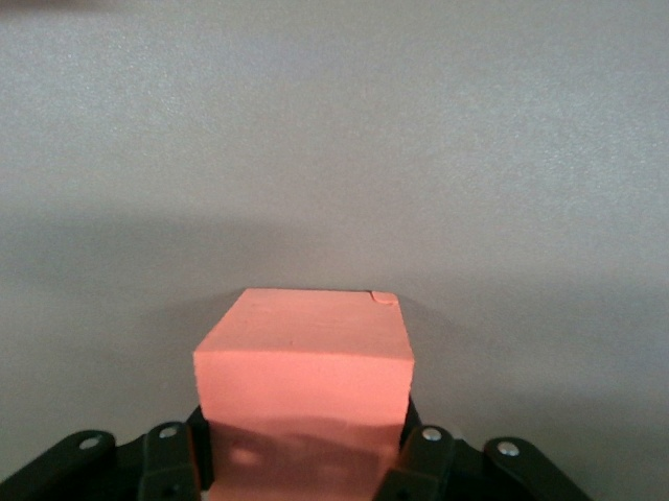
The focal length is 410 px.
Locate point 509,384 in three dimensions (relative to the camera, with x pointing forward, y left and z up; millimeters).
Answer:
(176, -75, -57)

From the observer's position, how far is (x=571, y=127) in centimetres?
15.9

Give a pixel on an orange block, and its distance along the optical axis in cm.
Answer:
(303, 391), 11.3 cm

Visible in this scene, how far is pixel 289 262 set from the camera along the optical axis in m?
0.17

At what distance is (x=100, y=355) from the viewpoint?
0.18 meters

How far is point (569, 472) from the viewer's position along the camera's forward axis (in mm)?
181

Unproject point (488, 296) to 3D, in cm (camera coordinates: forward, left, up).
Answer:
(17.0, -6.3, -1.8)

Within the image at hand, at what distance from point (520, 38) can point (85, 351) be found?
0.733ft

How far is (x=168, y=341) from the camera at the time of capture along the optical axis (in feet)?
0.58

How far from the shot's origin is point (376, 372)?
0.11 meters

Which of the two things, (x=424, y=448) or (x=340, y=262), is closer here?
(x=424, y=448)

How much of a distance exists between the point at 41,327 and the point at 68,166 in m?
0.07

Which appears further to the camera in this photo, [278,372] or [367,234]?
[367,234]

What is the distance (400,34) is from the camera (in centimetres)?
15.5

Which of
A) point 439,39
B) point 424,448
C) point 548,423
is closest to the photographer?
point 424,448

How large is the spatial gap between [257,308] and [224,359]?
3.3cm

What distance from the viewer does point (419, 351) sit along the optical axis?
6.86 inches

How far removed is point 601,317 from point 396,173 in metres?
0.11
